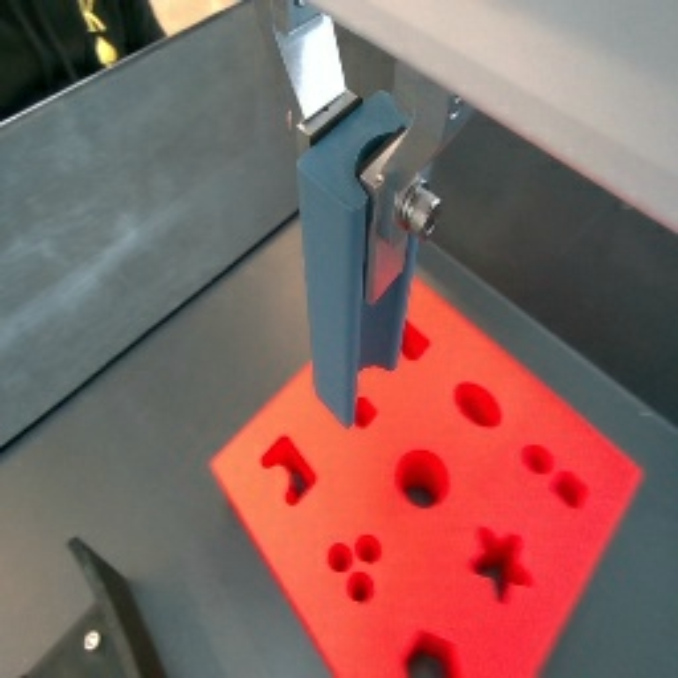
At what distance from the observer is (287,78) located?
11.9 centimetres

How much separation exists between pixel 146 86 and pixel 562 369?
1.659ft

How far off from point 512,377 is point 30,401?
45.7 cm

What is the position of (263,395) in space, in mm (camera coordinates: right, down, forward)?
(-68, 43, 412)

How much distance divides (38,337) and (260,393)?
231 millimetres

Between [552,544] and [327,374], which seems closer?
[327,374]

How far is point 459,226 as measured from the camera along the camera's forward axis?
46.4 cm

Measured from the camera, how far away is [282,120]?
0.538 metres

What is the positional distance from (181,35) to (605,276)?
1.647ft

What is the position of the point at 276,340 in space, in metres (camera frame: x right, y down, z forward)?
(-0.059, 0.001, 0.445)

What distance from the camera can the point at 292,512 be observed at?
302 mm

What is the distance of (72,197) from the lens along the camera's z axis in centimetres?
43.5

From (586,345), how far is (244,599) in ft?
1.175

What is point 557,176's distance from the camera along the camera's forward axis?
1.218 ft

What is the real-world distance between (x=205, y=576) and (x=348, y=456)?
0.139m

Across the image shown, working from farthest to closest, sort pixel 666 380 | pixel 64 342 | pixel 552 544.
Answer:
pixel 64 342, pixel 666 380, pixel 552 544

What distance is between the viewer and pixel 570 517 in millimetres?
285

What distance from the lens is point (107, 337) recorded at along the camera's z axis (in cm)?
43.9

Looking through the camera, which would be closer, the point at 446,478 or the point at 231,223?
the point at 446,478

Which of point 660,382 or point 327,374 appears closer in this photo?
point 327,374

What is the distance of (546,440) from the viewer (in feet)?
1.026

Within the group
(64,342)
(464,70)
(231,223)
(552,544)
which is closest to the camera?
(464,70)

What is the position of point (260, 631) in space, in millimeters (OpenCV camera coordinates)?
(-53, 166, 311)
